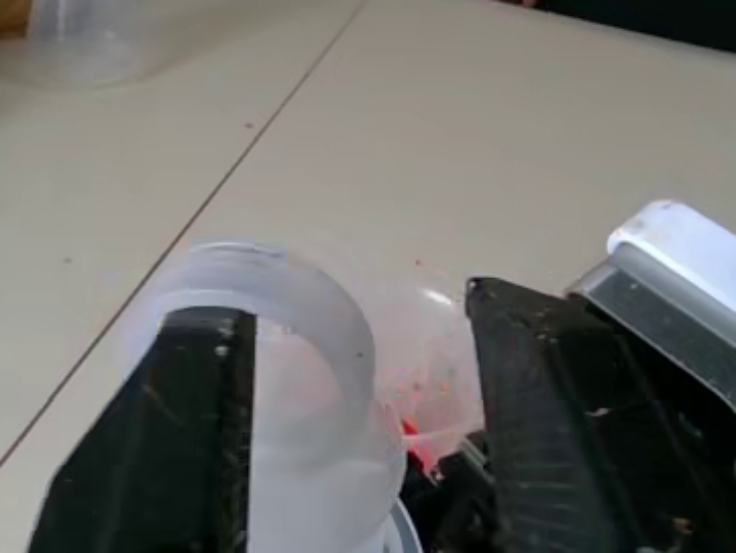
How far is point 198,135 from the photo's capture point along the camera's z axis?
513 mm

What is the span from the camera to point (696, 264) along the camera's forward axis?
5.75 inches

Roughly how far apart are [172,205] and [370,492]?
361 millimetres

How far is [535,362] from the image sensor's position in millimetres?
84

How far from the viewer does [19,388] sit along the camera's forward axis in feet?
1.112

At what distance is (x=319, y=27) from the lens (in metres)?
0.670

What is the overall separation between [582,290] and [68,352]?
274 mm

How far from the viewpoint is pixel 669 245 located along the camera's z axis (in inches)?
5.87

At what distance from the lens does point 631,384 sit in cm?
7.7

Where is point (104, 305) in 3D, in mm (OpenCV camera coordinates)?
(-129, 14, 385)

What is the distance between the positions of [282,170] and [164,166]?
0.073 meters

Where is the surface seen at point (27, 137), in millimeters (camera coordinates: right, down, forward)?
(-212, -86, 478)

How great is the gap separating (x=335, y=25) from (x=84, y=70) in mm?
234

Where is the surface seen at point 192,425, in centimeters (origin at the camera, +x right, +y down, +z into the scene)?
(-1.5, 1.3, 6.9)

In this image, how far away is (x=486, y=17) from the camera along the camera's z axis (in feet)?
2.486

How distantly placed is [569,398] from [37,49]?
1.768ft

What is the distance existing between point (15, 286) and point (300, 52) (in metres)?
0.330

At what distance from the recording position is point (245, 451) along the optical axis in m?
0.073
